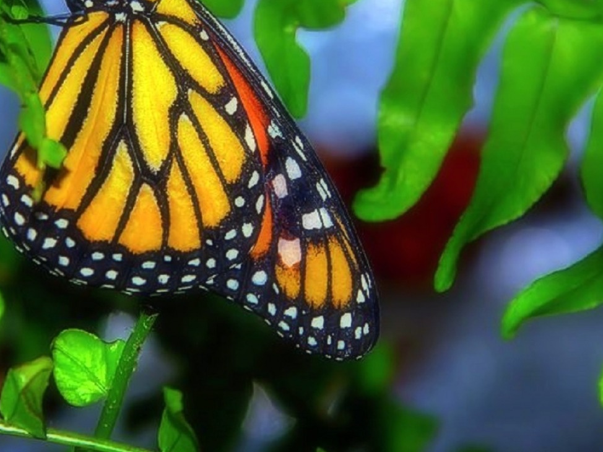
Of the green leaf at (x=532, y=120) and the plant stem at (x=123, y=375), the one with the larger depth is the green leaf.
